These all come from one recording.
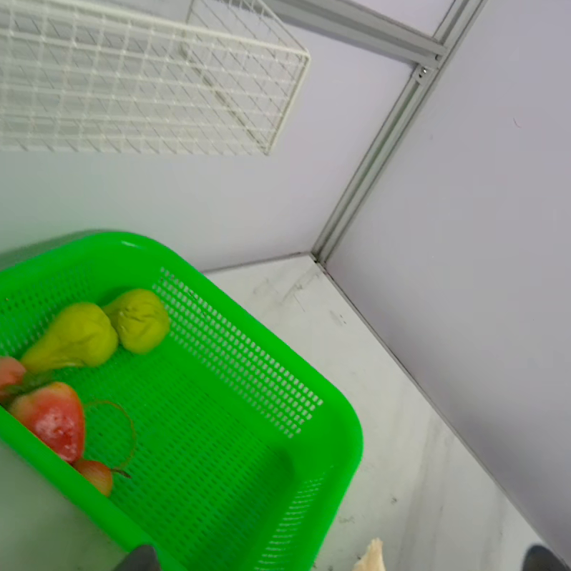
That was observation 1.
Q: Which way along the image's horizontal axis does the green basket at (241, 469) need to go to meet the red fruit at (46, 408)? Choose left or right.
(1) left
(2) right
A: 1
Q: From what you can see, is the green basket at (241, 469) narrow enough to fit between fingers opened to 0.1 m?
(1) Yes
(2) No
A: 2
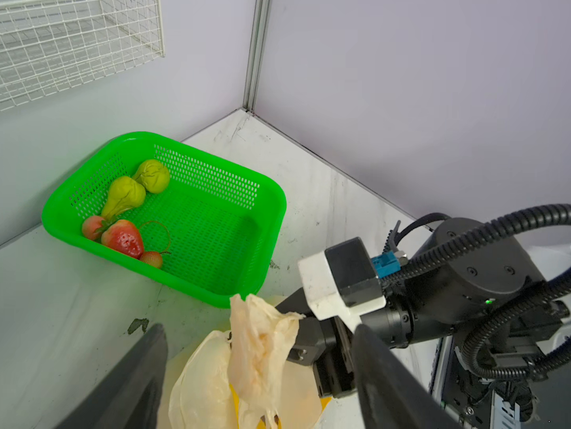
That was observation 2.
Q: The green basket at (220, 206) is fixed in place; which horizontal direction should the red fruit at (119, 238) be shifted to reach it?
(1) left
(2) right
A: 2
